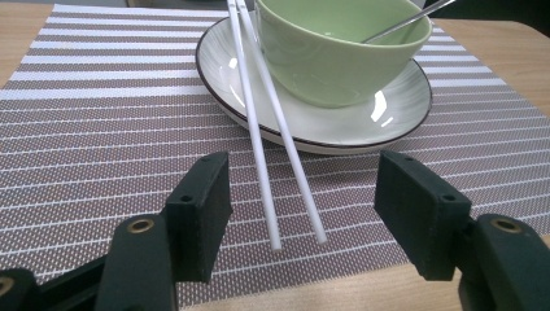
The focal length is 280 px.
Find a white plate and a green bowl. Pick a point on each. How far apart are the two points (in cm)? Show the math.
White plate: pixel (352, 130), depth ≈ 20.5 cm
Green bowl: pixel (332, 70), depth ≈ 16.9 cm
Difference in the image plane ≈ 3.9 cm
Depth difference = 20.5 − 16.9 = 3.6 cm
Straight-line distance = √(difference in the image plane² + depth difference²) = √(3.9² + 3.6²) = 5.3 cm
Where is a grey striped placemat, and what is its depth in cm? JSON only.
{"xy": [113, 118], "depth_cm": 19.4}
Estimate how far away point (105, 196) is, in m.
0.157
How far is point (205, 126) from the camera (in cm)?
20.1
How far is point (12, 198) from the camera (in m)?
0.149
